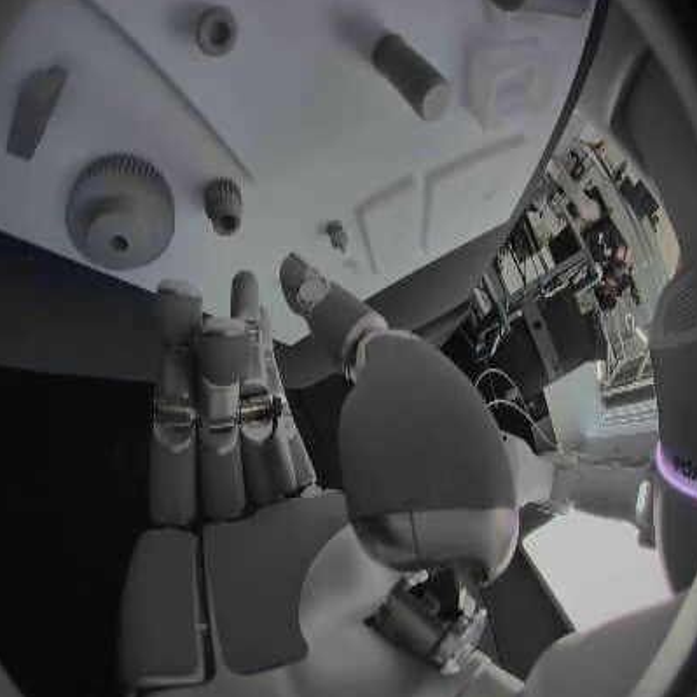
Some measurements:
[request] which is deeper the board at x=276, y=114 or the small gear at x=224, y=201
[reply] The small gear
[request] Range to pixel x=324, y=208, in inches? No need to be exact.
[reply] About 6 inches
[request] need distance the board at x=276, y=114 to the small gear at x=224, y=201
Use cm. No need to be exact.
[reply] About 5 centimetres
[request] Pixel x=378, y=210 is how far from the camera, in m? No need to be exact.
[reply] About 0.18 metres
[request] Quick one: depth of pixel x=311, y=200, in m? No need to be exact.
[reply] About 0.15 metres
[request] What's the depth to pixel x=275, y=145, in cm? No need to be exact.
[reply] About 10 centimetres
